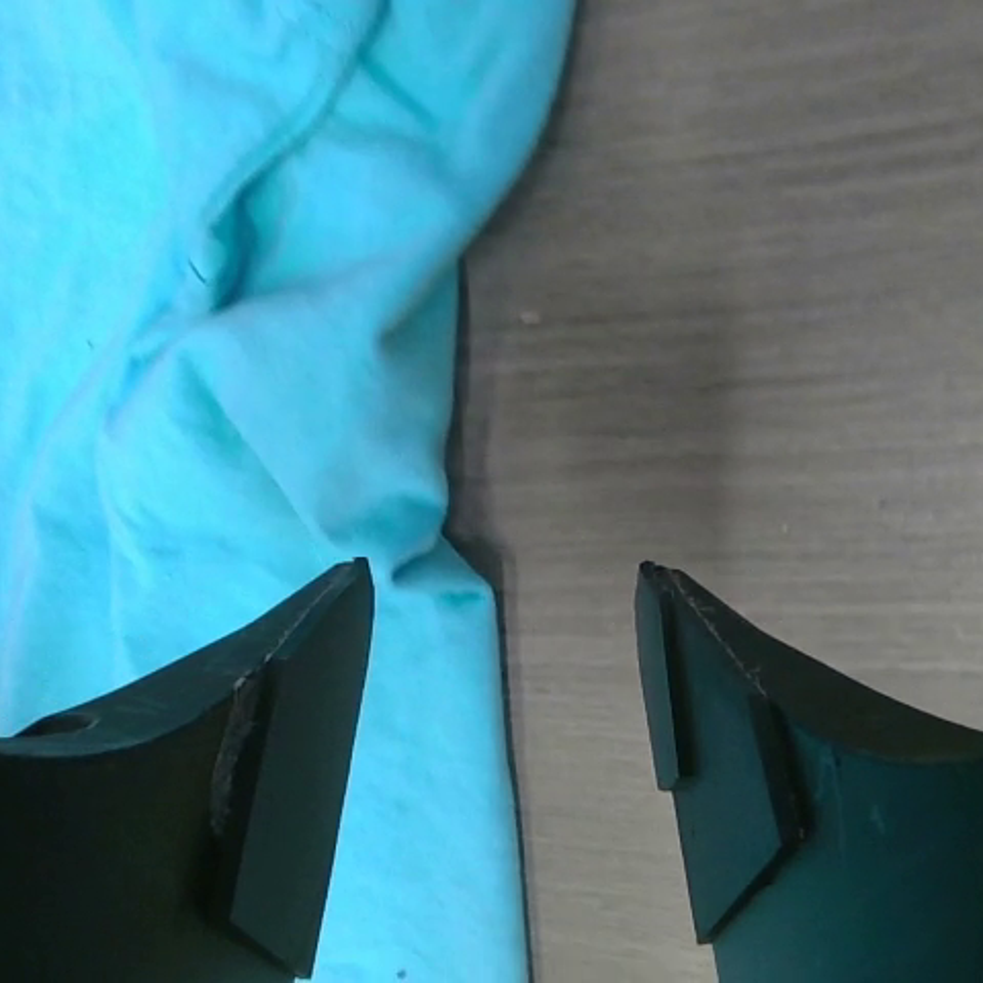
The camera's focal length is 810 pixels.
What is the projected distance from the fingertips to the turquoise cloth seen at (209, 209) along the approach direction? Answer in meters. Answer in JSON.
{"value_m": 0.086}
Which side would I find the turquoise cloth seen at (209, 209) on relative to my fingers, left or right? Answer in JSON.
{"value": "left"}
